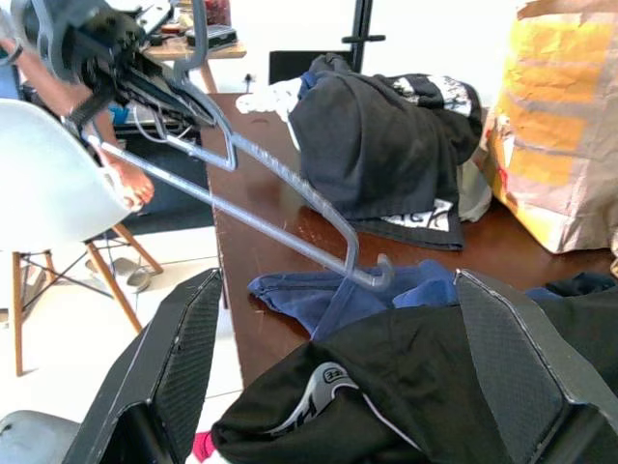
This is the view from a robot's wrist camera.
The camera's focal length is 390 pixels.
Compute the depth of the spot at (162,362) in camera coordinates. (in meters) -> around 0.07 m
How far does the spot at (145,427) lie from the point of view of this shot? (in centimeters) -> around 7 cm
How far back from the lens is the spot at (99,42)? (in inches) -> around 11 in
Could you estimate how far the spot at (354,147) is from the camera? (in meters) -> around 0.48 m
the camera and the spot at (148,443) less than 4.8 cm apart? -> no
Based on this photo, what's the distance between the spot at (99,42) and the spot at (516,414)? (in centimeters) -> around 31 cm
